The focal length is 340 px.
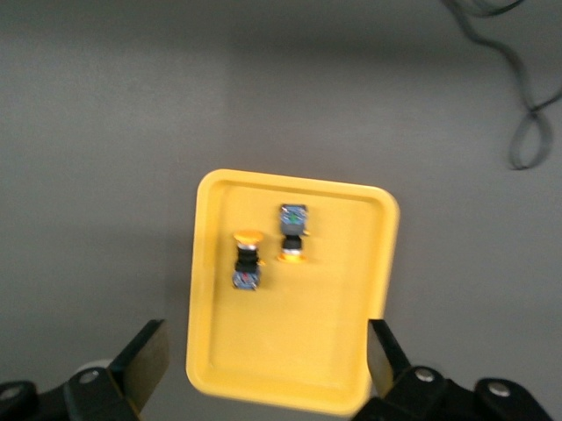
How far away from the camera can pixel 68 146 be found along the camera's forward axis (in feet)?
1.628

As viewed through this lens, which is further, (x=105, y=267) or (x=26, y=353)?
(x=26, y=353)

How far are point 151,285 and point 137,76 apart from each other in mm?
306

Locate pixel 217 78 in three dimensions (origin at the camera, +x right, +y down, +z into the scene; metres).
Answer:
(-0.090, -0.183, 0.464)

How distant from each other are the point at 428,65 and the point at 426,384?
17.39 inches

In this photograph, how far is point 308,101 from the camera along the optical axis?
458 mm

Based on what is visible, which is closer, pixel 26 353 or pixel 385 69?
pixel 385 69

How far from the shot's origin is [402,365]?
0.114 m

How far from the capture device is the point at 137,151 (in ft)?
1.602

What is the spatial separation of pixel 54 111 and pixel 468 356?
2.301 feet

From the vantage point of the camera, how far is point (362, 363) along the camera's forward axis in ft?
1.606

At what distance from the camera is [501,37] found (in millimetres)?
426

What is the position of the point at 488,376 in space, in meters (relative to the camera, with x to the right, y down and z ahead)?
(0.300, 0.241, 0.492)

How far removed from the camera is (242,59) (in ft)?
1.500

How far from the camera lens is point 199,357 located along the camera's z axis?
0.508 meters

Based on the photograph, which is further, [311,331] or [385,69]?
[311,331]

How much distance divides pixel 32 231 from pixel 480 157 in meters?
0.663
